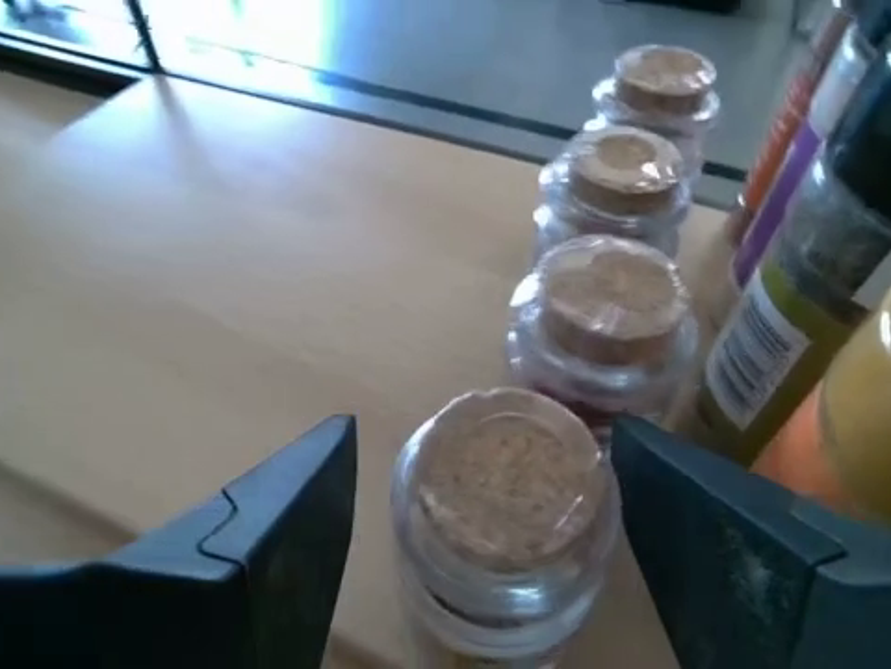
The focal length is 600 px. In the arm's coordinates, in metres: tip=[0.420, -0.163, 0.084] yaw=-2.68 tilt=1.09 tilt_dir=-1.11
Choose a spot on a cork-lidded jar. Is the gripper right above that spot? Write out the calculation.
Cork-lidded jar: pixel (507, 487)
Spot straight below the gripper: (488, 437)
Offset right in the picture ≈ 0.001 m
Offset up in the picture ≈ -0.014 m
Picture right, in the arm's axes = (cos(yaw), sin(yaw)) = (cos(-2.68), sin(-2.68)) = (-0.895, -0.445)
Picture up, in the arm's axes = (-sin(yaw), cos(yaw)) = (0.445, -0.895)
Move = offset right × picture right + offset up × picture up = 0.001 × (-0.895, -0.445) + (-0.014) × (0.445, -0.895) = (-0.007, 0.012) m
Goal = tip + move = (0.420, -0.163) + (-0.007, 0.012) = (0.413, -0.151) m
Length of the move = √((-0.007)² + 0.012²) = 0.014 m
Lined up (within 0.02 m)? 0.014 < 0.02, so yes
